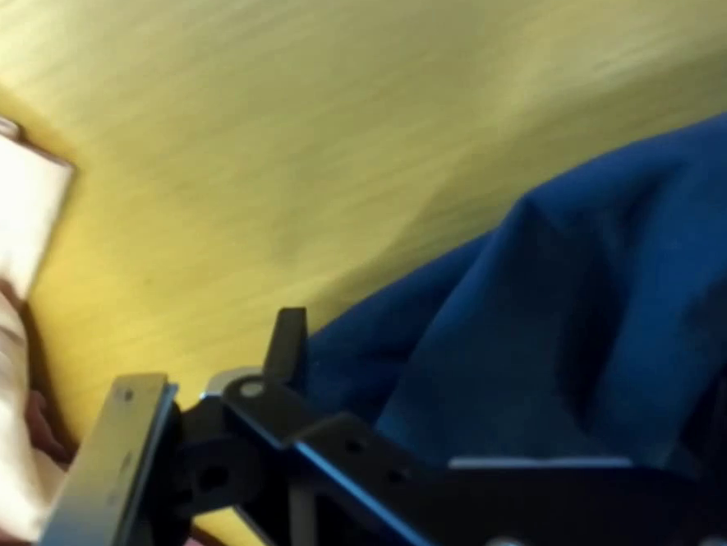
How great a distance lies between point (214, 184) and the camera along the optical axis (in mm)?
188

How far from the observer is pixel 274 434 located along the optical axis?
0.10 metres

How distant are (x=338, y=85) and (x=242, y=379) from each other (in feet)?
0.31

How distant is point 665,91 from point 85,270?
187mm

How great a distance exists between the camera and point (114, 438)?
3.92 inches

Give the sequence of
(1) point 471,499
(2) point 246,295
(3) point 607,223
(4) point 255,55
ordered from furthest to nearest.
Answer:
(2) point 246,295, (4) point 255,55, (3) point 607,223, (1) point 471,499

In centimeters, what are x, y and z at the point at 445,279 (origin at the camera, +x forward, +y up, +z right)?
(17.1, -0.2, 2.3)

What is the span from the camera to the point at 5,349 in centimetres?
20.0

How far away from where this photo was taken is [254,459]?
0.11 meters

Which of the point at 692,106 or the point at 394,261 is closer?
the point at 692,106

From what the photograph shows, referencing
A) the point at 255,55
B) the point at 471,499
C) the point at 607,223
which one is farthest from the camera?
the point at 255,55

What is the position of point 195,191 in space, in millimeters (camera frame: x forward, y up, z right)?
(190, 26, -53)

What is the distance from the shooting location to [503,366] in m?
0.16

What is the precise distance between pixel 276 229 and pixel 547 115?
87 mm

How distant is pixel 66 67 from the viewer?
0.18 meters

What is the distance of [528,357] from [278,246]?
0.08 m

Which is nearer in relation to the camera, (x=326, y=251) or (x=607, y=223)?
(x=607, y=223)

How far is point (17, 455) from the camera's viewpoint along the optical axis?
0.20 metres

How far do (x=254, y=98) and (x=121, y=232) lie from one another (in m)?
0.07

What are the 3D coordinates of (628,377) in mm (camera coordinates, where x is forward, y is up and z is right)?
(149, -26, 65)

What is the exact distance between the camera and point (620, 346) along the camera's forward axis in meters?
0.15

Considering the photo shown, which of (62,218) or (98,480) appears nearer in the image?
(98,480)

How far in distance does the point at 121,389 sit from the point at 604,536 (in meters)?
0.08
